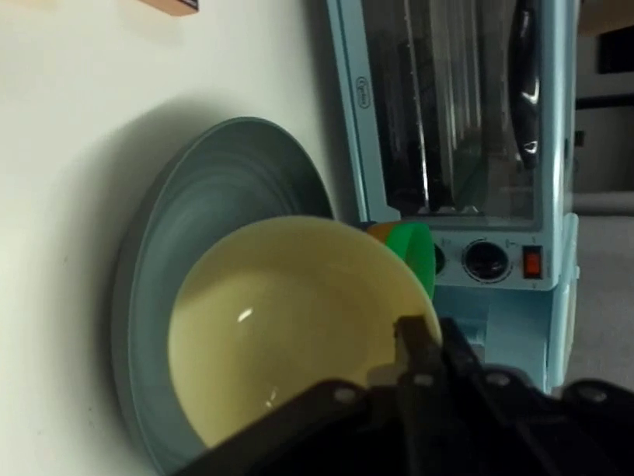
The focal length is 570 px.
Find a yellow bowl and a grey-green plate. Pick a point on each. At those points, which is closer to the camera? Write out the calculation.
Yellow bowl: at (297, 292), depth ≈ 18.0 cm
Grey-green plate: at (242, 180), depth ≈ 39.1 cm
Depths: 18.0 < 39.1
Closer to the camera: yellow bowl
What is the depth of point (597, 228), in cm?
174.5
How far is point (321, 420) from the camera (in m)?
0.111
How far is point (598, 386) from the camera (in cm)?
12.2
